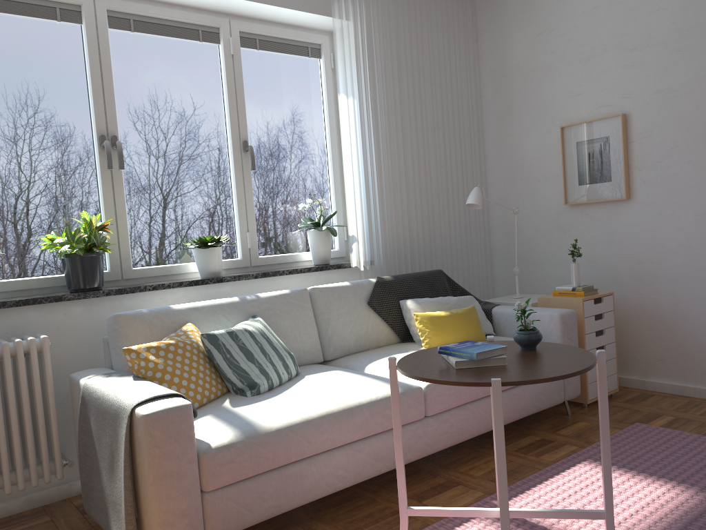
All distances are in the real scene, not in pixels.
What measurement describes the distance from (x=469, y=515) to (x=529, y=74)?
3.27 meters

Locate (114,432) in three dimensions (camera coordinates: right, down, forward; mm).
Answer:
(-826, 541, 2113)

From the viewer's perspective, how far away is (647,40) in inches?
143

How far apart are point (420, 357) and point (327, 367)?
106 centimetres

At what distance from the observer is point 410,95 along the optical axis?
13.4 feet

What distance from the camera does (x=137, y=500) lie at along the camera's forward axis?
2.04 meters

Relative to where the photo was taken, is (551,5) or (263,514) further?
(551,5)

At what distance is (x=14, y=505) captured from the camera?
2681 mm

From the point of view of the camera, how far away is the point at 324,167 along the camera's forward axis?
159 inches

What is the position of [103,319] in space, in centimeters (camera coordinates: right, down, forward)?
(-119, 21, 293)

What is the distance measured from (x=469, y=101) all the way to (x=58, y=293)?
119 inches

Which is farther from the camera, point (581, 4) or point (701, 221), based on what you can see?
point (581, 4)

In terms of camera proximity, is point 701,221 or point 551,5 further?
point 551,5

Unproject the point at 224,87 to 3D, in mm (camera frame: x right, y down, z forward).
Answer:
(-752, -1097, 3575)

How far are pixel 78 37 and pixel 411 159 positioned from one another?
207cm

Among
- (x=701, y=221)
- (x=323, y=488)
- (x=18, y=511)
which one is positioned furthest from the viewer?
(x=701, y=221)

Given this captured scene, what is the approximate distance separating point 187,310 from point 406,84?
85.0 inches

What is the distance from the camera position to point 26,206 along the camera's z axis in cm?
295

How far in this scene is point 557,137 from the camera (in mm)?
4158

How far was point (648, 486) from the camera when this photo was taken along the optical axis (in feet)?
8.03

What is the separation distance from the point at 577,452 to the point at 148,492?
1.94m

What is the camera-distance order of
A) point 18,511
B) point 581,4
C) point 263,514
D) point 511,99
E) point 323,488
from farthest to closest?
point 511,99, point 581,4, point 18,511, point 323,488, point 263,514

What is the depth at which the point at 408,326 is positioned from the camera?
3.49m
